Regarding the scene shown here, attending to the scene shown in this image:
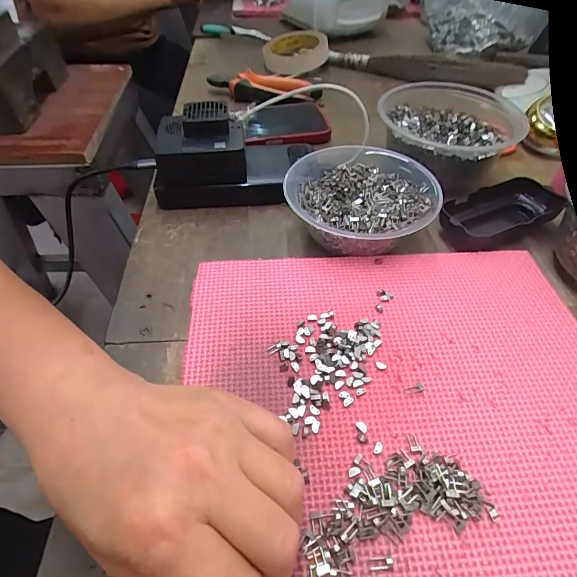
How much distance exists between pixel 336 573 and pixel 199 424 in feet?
0.31

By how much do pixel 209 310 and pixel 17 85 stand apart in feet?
1.73

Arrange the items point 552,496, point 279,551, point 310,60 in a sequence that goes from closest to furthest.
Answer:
point 279,551 < point 552,496 < point 310,60

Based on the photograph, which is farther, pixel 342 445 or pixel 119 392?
pixel 342 445

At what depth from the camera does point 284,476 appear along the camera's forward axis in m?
0.16

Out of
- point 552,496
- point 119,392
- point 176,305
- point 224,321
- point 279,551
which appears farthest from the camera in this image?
point 176,305

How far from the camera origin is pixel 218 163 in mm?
350

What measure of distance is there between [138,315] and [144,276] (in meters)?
0.04

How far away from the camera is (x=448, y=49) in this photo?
24.42 inches

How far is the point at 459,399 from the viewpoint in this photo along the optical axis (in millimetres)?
237

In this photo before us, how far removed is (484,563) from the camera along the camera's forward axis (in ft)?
0.60

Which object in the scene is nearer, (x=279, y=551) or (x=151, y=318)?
(x=279, y=551)

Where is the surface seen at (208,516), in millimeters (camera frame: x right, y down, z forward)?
(-29, 82, 141)

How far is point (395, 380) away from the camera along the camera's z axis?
0.24 metres

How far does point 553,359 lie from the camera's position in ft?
0.84

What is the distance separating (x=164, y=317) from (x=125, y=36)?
1.08m

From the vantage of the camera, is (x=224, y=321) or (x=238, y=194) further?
(x=238, y=194)

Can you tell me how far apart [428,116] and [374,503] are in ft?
1.27

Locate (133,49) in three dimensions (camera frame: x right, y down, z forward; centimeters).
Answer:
(-43.3, -66.5, 109.5)

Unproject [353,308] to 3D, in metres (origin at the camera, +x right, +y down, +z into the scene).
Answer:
(0.046, 0.014, 0.279)

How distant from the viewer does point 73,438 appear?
15.8 cm

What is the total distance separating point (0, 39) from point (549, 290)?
76.4 cm

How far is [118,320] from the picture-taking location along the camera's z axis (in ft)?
0.95
